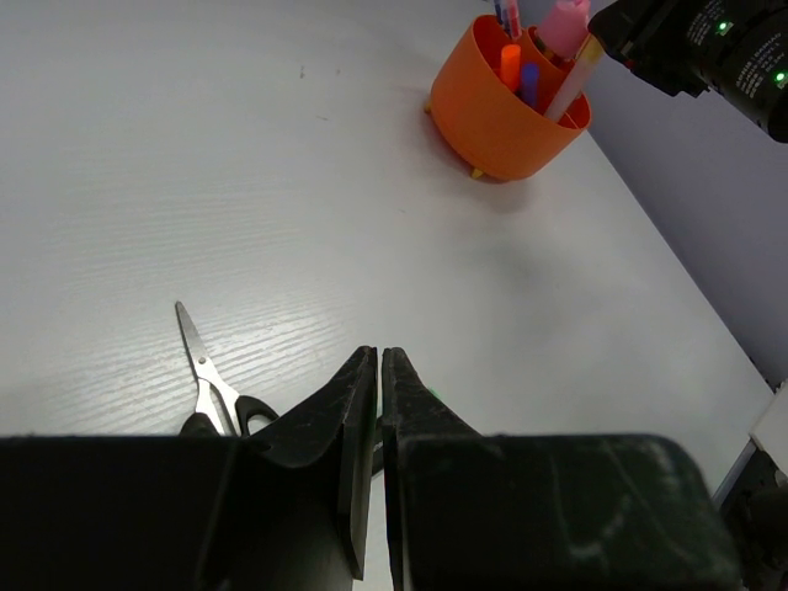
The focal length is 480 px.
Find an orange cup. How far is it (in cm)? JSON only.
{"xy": [490, 128], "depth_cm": 43.5}
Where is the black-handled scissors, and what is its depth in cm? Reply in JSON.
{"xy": [239, 409], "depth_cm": 25.9}
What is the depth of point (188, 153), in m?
0.327
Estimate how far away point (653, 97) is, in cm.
69.2
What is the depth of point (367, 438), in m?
0.123
